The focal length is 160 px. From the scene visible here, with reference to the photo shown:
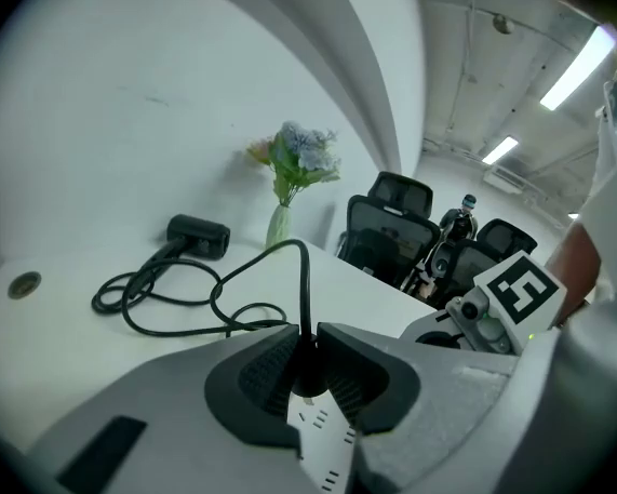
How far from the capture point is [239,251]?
1.294 ft

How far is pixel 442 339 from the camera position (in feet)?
0.416

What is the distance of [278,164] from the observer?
34.2cm

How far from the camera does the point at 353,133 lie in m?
0.795

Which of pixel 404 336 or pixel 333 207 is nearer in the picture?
pixel 404 336

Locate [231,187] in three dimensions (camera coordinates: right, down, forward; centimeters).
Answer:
(-20.8, -16.0, 40.2)

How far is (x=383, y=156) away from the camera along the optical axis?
1.414m

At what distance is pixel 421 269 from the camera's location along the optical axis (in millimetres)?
1051

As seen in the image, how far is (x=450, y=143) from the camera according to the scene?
9.075 ft

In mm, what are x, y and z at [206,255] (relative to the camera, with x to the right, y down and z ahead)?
(-207, 19, 303)

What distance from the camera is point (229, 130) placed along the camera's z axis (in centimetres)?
32.4

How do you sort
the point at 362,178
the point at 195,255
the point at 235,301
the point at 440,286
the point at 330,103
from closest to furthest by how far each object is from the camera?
the point at 235,301 → the point at 195,255 → the point at 330,103 → the point at 440,286 → the point at 362,178

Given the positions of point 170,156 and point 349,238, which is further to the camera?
point 349,238

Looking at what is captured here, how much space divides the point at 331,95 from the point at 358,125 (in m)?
0.349

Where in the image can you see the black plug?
(308, 372)

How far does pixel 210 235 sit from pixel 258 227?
0.840 feet

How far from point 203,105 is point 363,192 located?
132.3 centimetres

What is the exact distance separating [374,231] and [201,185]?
0.850 metres
